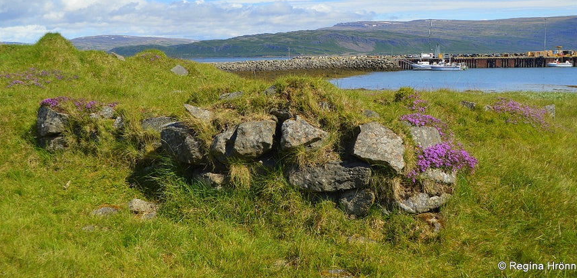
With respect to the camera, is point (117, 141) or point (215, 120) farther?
point (117, 141)

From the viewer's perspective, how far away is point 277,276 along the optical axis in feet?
18.3

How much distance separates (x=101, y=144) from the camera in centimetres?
984

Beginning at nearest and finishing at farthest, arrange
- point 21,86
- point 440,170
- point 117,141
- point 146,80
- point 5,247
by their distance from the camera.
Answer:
1. point 5,247
2. point 440,170
3. point 117,141
4. point 21,86
5. point 146,80

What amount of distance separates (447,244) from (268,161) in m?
3.40

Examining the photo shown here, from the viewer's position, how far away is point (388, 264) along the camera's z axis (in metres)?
5.78

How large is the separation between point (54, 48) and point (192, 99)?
1511cm

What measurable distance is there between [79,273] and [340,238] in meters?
3.92

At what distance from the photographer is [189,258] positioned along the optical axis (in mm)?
6060

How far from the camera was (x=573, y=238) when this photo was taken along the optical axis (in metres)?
6.09

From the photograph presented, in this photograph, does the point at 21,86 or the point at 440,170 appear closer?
the point at 440,170

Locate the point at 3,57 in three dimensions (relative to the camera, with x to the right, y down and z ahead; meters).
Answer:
(-14.76, -4.22, 20.34)

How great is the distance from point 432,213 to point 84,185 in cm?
735

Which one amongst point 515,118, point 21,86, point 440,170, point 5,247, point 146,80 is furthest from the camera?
point 146,80

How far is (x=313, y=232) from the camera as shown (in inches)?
264

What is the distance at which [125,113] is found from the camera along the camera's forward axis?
33.0ft

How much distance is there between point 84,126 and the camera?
1024 cm

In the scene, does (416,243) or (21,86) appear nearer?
(416,243)

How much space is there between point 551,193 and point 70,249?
8234 mm

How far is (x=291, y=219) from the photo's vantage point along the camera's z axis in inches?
270

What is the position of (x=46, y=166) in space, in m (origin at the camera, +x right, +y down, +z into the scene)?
(-6.02, 0.67, 9.75)

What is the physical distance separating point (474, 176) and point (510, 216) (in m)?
1.09

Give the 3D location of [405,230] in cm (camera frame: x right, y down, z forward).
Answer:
(197, 153, 652)
